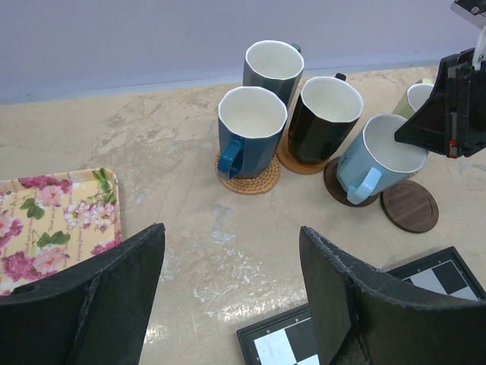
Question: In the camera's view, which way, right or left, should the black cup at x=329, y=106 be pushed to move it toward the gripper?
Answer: Left

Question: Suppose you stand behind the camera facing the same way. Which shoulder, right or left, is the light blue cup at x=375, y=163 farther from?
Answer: Left

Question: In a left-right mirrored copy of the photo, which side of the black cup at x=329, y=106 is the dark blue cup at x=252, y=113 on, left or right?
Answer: Right

